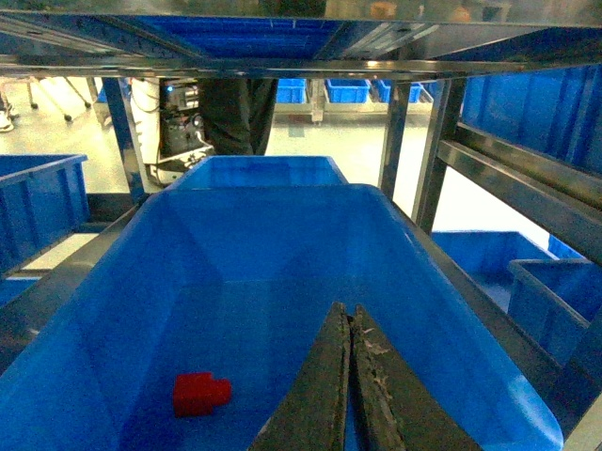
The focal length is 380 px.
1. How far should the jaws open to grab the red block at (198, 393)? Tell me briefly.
Just about 2 inches.
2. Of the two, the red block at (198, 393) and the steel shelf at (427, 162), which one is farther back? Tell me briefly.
I think the steel shelf.
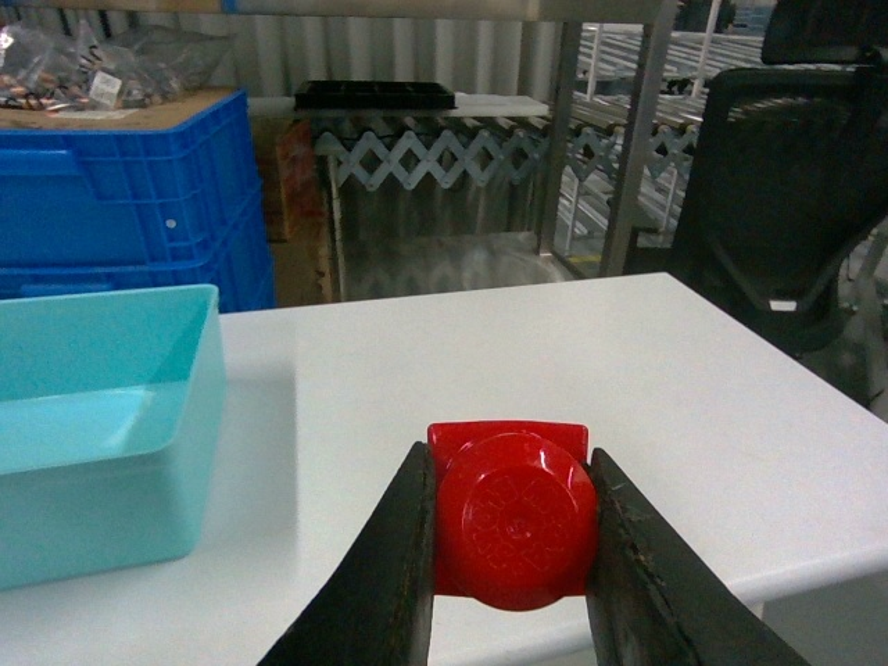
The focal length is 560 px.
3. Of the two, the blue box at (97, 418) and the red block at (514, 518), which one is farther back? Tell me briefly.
I think the blue box.
